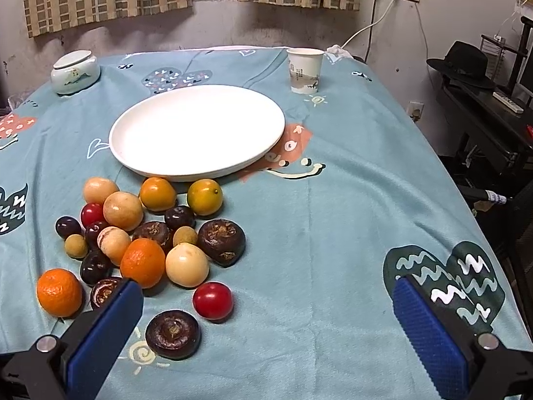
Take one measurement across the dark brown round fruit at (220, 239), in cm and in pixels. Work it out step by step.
Real span ≈ 4.5 cm
Edge pixels: (203, 225), (240, 255)
Span in the image = sqrt((240 - 203)^2 + (255 - 225)^2) = 48 px
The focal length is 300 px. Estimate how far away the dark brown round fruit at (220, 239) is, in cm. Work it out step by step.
Depth = focal length * real span / span in the image = 300 * 4.5 / 48 = 28.1 cm
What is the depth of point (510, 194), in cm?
75.9
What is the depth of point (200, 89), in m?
0.505
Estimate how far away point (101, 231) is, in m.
0.256
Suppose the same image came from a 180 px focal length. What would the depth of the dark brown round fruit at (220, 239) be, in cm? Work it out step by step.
Depth = focal length * real span / span in the image = 180 * 4.5 / 48 = 16.9 cm
